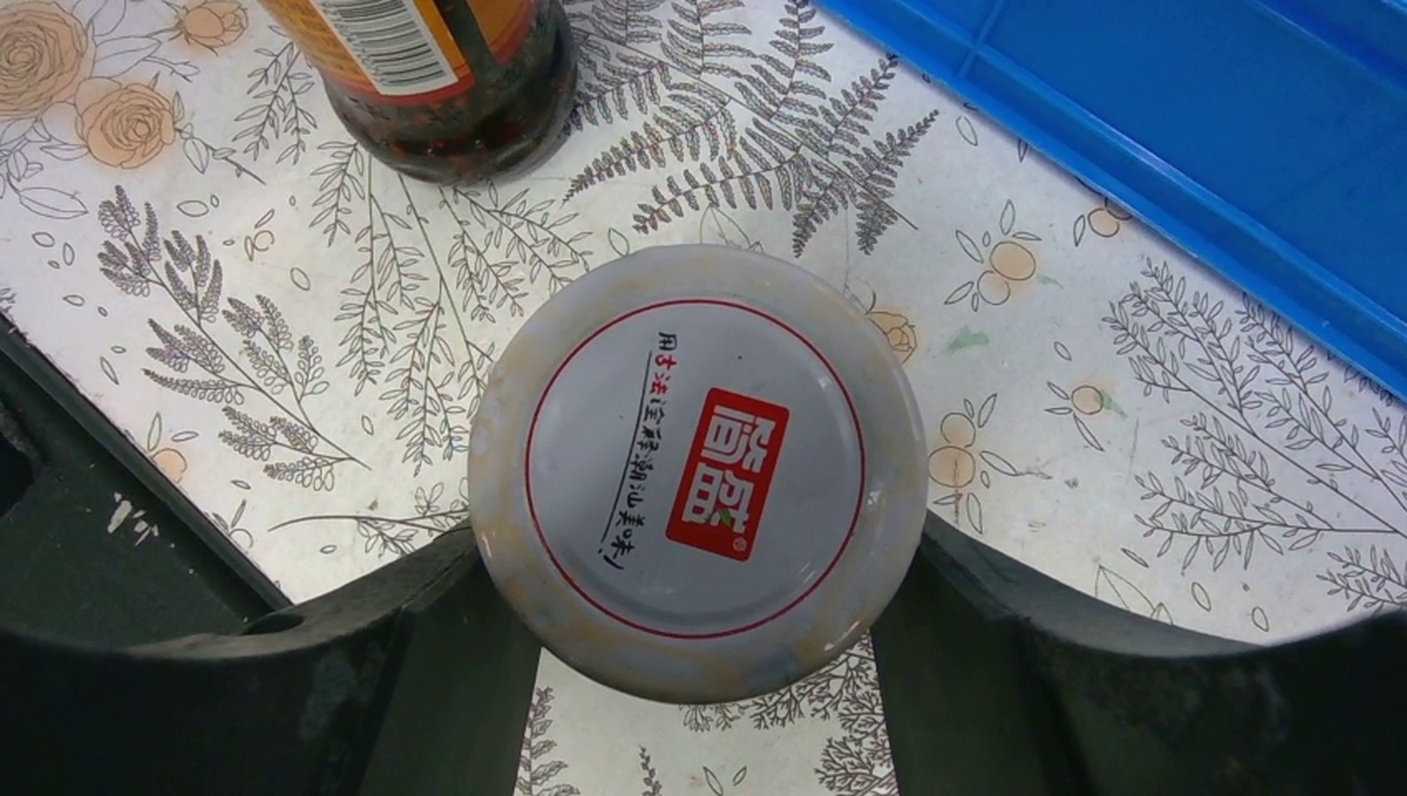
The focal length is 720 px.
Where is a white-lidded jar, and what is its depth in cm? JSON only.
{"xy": [701, 476], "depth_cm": 9.2}
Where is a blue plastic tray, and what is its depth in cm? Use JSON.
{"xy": [1218, 106], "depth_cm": 16.0}
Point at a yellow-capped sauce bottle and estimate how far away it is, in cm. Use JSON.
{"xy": [447, 70], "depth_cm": 15.7}
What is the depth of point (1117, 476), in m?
0.189
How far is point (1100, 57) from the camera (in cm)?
16.9
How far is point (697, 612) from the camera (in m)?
0.089
